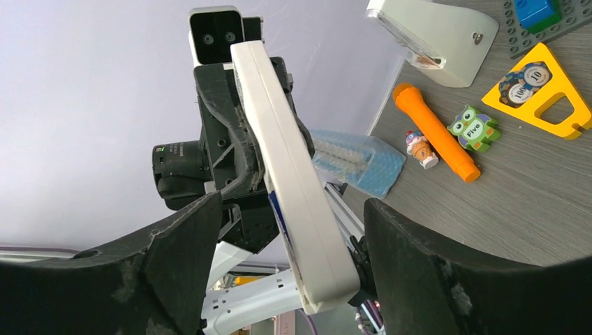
> what is distance of point <128, 63> to the camera
Measure in inches.
21.3
> How far from the camera would you say point <563, 196> is in inches?
13.7
> which of point <362, 179> and point <414, 271> does the camera see from farther away
point <362, 179>
> Which object has the greater depth, point <496, 152> or point <138, 177>?
point <138, 177>
> I need the actual distance from point <354, 40> to point <414, 271>, not the on-screen one. Measure in inches.
25.3
> Depth of point <354, 40> from the viewer in inches?
25.4
> Say how far point <128, 63> is from point <496, 152>. Measure in inches.
24.5
> Please compute the straight-line distance between point <563, 196> and point <362, 179>. Measure in inches.
11.5
